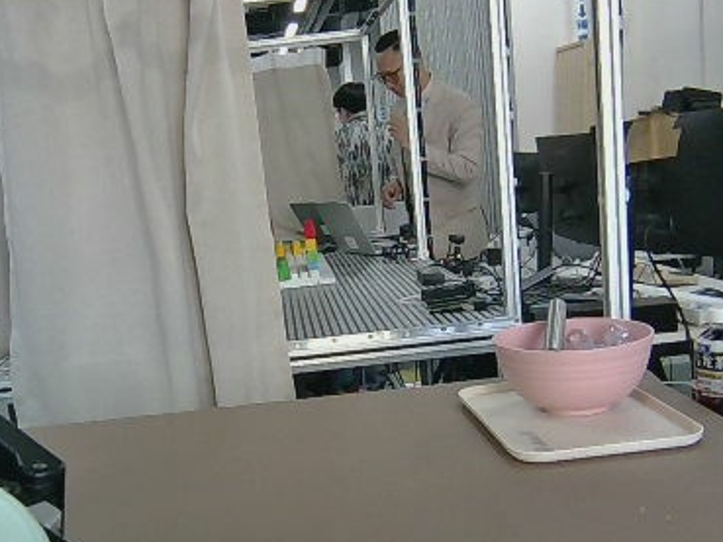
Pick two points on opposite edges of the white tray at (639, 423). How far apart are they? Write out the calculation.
Real span ≈ 25.8 cm
Edge pixels: (479, 419), (702, 432)
Span in the image = √((702 - 479)² + (432 - 419)²) = 223 px
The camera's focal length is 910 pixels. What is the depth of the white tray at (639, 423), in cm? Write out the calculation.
Distance from the camera = focal length · real span / span in the image = 910 · 25.8 / 223 = 105.3 cm
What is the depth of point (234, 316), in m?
1.932
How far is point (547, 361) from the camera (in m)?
1.110
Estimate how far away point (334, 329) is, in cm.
212.3
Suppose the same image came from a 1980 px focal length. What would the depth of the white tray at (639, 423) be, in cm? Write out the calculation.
Distance from the camera = focal length · real span / span in the image = 1980 · 25.8 / 223 = 229.1 cm
